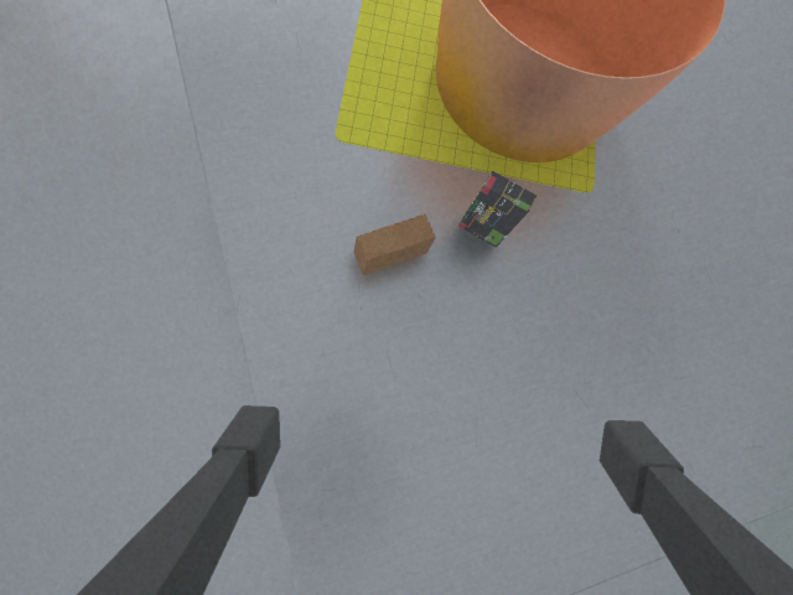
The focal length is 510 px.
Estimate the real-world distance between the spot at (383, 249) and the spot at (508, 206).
104 mm
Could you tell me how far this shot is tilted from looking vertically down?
18 degrees
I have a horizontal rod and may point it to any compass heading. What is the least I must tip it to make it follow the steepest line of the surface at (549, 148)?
81 degrees
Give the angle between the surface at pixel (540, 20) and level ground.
0 degrees
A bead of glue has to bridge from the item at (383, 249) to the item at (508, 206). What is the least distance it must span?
38 mm
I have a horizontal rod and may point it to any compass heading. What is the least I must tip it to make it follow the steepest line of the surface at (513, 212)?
90 degrees
